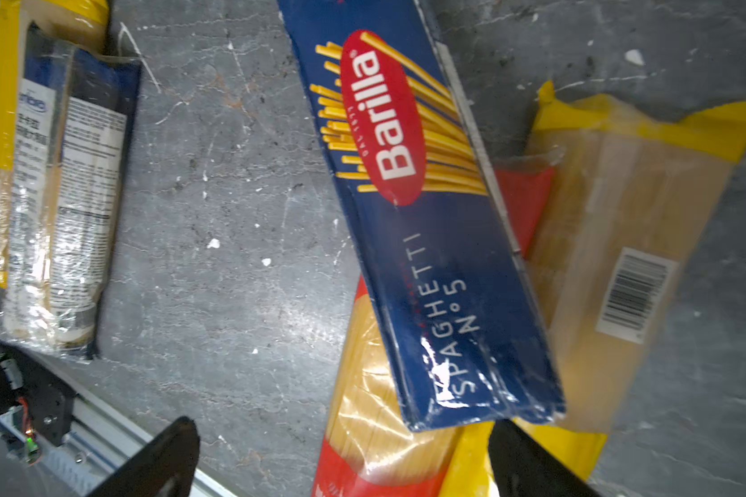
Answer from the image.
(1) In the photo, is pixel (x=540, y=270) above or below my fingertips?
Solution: above
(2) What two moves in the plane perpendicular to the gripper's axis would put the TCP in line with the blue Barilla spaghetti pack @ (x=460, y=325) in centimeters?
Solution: 4.6 centimetres right, 1.0 centimetres up
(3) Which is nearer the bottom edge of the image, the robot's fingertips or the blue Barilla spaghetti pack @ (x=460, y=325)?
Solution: the robot's fingertips
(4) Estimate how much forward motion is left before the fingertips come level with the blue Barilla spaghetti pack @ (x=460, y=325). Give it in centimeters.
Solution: 3.7 centimetres
